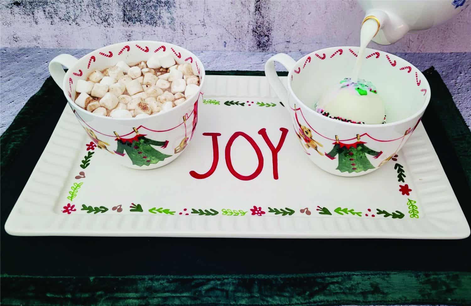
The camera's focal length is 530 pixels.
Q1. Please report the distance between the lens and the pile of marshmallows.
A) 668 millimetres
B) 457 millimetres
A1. B)

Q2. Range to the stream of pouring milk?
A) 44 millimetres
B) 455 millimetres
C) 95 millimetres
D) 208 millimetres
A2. B)

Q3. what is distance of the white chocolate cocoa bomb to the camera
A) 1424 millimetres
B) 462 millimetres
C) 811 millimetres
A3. B)

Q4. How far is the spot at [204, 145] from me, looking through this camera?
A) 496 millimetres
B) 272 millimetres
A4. A)

